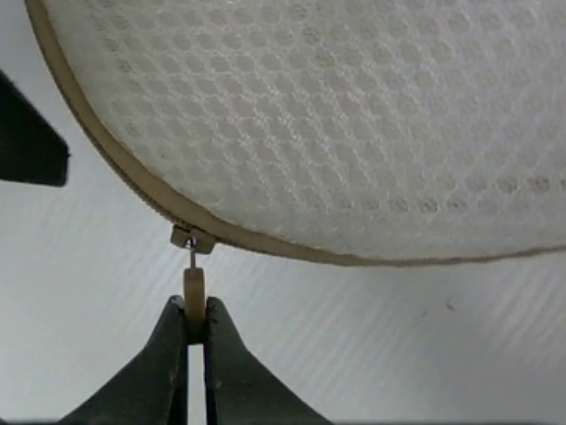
Is it the surface at 116,333 or the surface at 160,189 that's farther from the camera? Answer in a sentence.

Between the surface at 116,333 and the surface at 160,189, the object deeper in the scene is the surface at 116,333.

What distance separates the surface at 55,252 from the camera? [mm] Answer in a sentence.

The camera sees the surface at 55,252 at a depth of 260 millimeters.

Taking depth into account, what's the distance between the surface at 238,252 and the surface at 55,252? [mm] Answer in a sentence.

The surface at 238,252 and the surface at 55,252 sit about 86 millimeters from each other.

What distance separates the surface at 557,271 from the camera? [mm] Answer in a sentence.

In this image, the depth of the surface at 557,271 is roughly 206 millimeters.

camera to the surface at 288,357 distance pls
[mm] Answer in a sentence.

The picture puts the surface at 288,357 at a depth of 233 millimeters.

